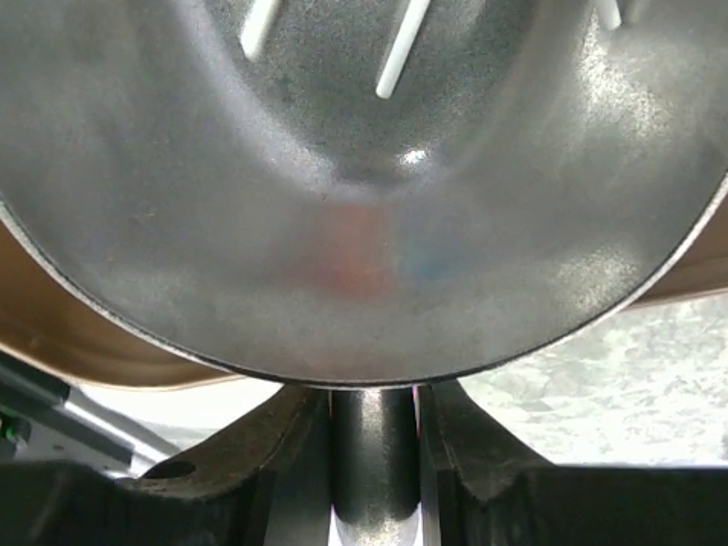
Measured from the camera, the grey metal scoop seen at x=356, y=153 is 4.5 in away.
The Euclidean distance from point x=312, y=281 to point x=74, y=211 measures 1.5 in.
The distance from point x=156, y=73 to the grey metal scoop seen at x=356, y=153 is 1.5 in.
Measured from the camera, point x=52, y=247 is 2.9 in away.
Point x=156, y=73 appears at a camera distance of 3.6 in.
